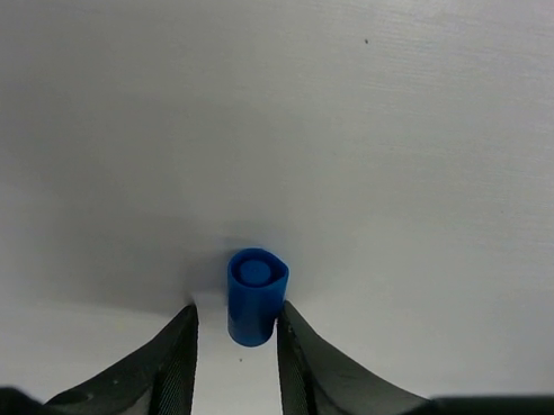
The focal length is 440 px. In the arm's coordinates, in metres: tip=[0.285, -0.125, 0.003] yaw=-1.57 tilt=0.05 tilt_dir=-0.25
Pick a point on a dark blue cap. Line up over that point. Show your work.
Dark blue cap: pixel (258, 276)
Going straight down, the gripper lands at: (233, 311)
Offset right in the picture ≈ 0.007 m
Offset up in the picture ≈ 0.027 m
Picture right, in the arm's axes = (cos(yaw), sin(yaw)) = (cos(-1.57), sin(-1.57)) = (0.001, -1.000)
Picture up, in the arm's axes = (-sin(yaw), cos(yaw)) = (1.000, 0.001)
Move = offset right * picture right + offset up * picture up = 0.007 * (0.001, -1.000) + 0.027 * (1.000, 0.001) = (0.027, -0.007) m
New position = tip + move = (0.285, -0.125) + (0.027, -0.007) = (0.312, -0.132) m
Distance to move = sqrt(0.027^2 + (-0.007)^2) = 0.028 m
Lined up to begin with (within 0.02 m)? 0.028 >= 0.02, so no
